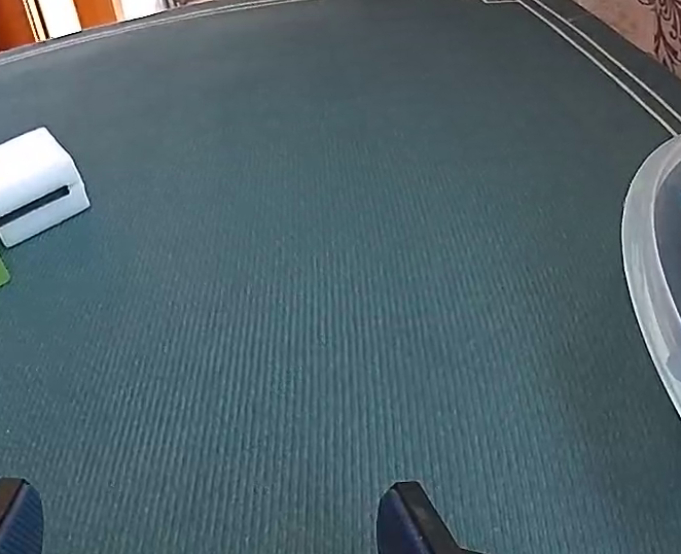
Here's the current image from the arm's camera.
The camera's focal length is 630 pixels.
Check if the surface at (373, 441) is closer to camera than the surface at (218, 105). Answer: Yes.
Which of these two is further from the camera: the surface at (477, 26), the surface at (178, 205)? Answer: The surface at (477, 26).
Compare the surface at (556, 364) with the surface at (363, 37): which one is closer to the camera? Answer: The surface at (556, 364).
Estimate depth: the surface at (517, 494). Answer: 14.7 cm.
